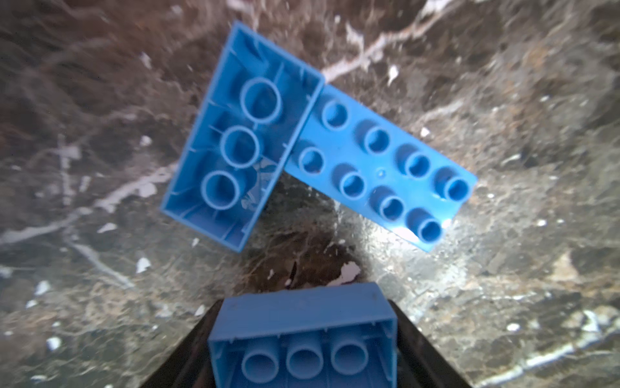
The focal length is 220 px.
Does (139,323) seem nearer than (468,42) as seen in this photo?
No

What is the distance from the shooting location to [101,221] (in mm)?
103

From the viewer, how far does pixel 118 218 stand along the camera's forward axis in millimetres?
103

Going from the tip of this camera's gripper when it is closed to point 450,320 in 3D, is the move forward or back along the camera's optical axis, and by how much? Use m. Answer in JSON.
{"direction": "forward", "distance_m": 0.017}

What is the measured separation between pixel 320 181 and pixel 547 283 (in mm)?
126

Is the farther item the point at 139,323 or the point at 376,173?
the point at 139,323

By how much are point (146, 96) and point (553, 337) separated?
0.739 ft

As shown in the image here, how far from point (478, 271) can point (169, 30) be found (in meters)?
0.172

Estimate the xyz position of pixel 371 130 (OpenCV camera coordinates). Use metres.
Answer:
(0.022, -0.017, 0.071)

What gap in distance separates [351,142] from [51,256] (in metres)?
0.151

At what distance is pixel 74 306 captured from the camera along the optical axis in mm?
112

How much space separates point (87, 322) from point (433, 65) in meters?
0.203

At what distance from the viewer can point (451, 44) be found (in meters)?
0.088

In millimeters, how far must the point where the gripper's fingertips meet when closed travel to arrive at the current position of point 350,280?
29

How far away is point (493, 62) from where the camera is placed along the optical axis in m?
0.089

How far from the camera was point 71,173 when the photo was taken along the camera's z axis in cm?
9.9

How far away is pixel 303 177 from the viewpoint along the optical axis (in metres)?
0.078

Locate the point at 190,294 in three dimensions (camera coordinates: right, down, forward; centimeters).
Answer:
(-5.7, 5.1, 11.0)

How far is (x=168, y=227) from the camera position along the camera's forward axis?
0.103 metres

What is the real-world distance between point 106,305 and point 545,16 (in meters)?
0.232

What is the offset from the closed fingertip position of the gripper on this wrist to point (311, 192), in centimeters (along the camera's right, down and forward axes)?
(0.4, -4.9, 0.5)

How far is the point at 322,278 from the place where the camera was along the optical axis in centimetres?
10.8

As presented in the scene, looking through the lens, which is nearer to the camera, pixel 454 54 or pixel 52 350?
pixel 454 54

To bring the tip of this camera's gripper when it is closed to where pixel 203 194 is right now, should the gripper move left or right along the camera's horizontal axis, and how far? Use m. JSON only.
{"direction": "left", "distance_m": 0.034}

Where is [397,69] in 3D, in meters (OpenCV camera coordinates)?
(0.039, -0.045, 0.090)
